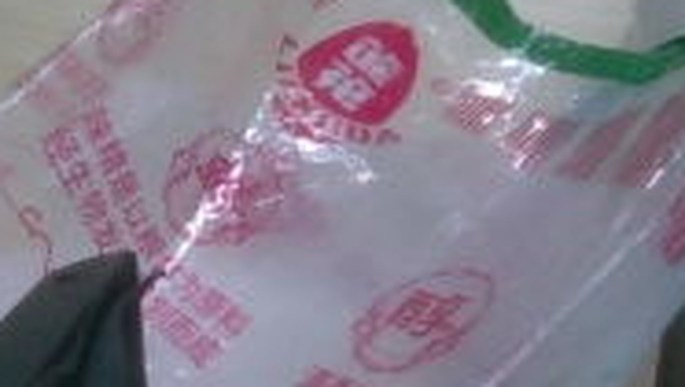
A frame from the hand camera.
How much is the distance from the spot at (167, 222) to the bag near (340, 304)?
A) 2.9 centimetres
B) 1.3 centimetres
=> A) 2.9 centimetres
Estimate, in the real 3D scene, the distance from the spot at (285, 152) to the spot at (285, 315).
A) 1.8 centimetres
B) 2.9 centimetres
=> B) 2.9 centimetres
Guess how far the bag near (340, 304) is from the lens.
A) 18.4 centimetres
B) 6.9 centimetres
C) 11.2 centimetres
D) 30.1 centimetres
=> C) 11.2 centimetres
